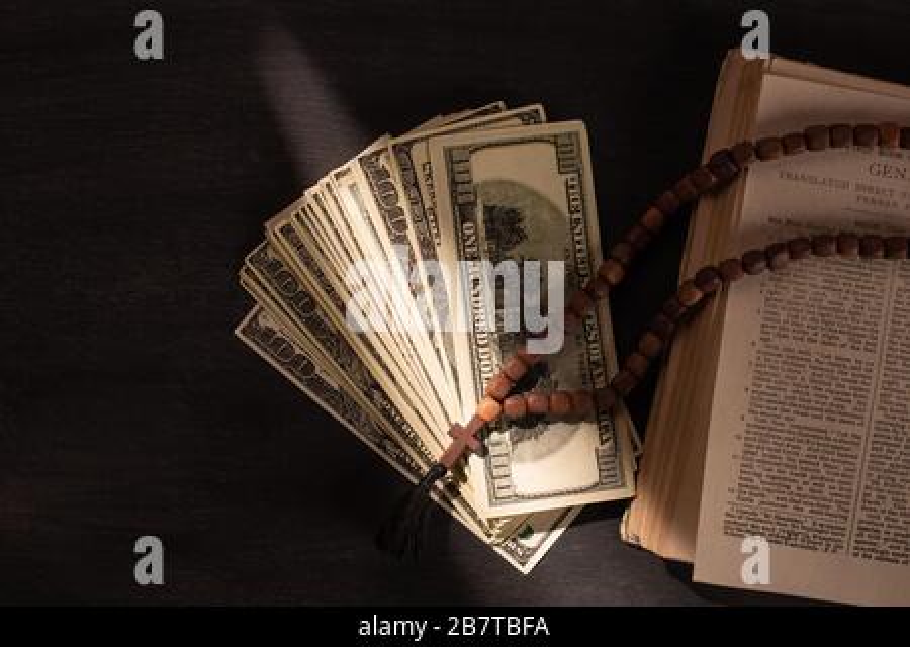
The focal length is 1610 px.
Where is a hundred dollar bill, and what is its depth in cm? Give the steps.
Location: (538, 227)
Opposite edges: (506, 130), (559, 506)
Size in pixels = √((559 − 506)² + (506 − 130)²) = 380 px
Physical size ≈ 15.5 cm
Depth = focal length × physical size ÷ size in pixels = 1610 × 15.5 ÷ 380 = 65.7 cm
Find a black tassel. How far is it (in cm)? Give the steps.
Location: (409, 518)
Opposite edges: (391, 552), (439, 464)
Size in pixels = √((439 − 391)² + (552 − 464)²) = 100 px
Physical size ≈ 4.1 cm
Depth = focal length × physical size ÷ size in pixels = 1610 × 4.1 ÷ 100 = 66.0 cm
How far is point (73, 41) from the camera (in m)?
0.663
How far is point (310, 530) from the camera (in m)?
0.660
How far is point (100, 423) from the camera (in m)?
0.659
